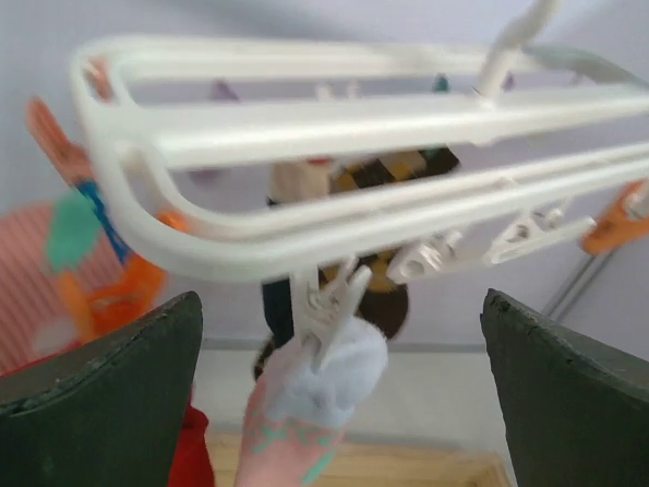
Input: Depth of point 229,271 from the viewer?
Output: 139 mm
Input: What is the distance between the camera and point 396,351?
Output: 784 mm
Input: What depth would a depth sensor at the camera report for point 175,318?
Output: 127 mm
Input: How far away does point 535,441 sit from the point where this was shot?
Output: 105 mm
Input: I'm trying to tell which is farther from the camera, point 494,467 or point 359,236.
Output: point 494,467
Input: please estimate depth for point 406,482
Output: 576 mm
